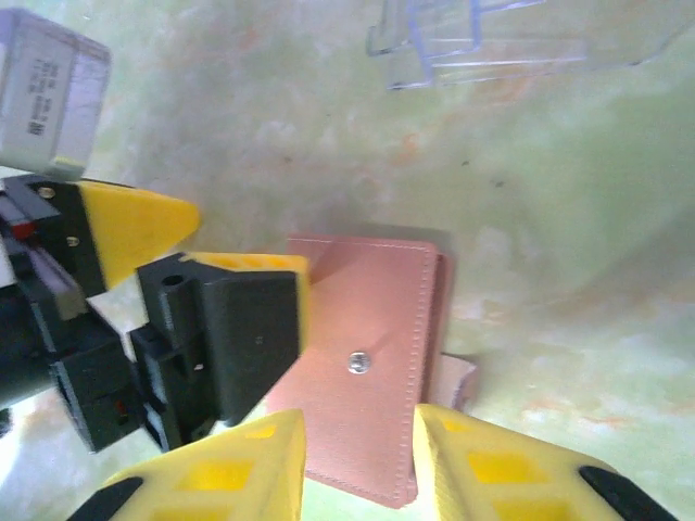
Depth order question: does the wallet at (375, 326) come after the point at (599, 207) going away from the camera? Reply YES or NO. YES
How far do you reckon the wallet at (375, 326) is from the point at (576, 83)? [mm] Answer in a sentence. The real-world distance between the wallet at (375, 326) and the point at (576, 83) is approximately 122 mm.
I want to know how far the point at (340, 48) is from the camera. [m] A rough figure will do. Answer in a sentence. In camera coordinates, the point at (340, 48) has a depth of 0.21 m.
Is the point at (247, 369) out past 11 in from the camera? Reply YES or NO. NO
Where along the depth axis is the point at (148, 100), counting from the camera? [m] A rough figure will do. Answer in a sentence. Along the camera's viewing axis, the point at (148, 100) is 0.28 m out.
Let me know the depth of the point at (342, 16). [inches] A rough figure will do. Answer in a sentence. Seen from the camera, the point at (342, 16) lies at a depth of 8 in.
